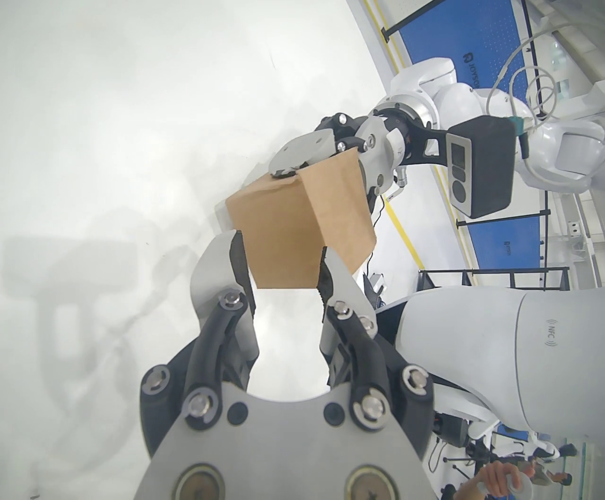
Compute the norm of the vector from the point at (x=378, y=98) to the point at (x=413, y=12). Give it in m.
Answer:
Best guess: 2.577m.
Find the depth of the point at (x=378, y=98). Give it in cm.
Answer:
49.2cm or so.
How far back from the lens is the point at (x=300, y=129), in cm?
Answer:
It's roughly 29.4cm from the lens.
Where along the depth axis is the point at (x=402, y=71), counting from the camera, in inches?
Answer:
Maybe 10.4in.
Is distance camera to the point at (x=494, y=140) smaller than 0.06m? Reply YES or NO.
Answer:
NO
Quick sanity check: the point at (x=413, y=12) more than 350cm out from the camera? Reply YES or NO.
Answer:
NO
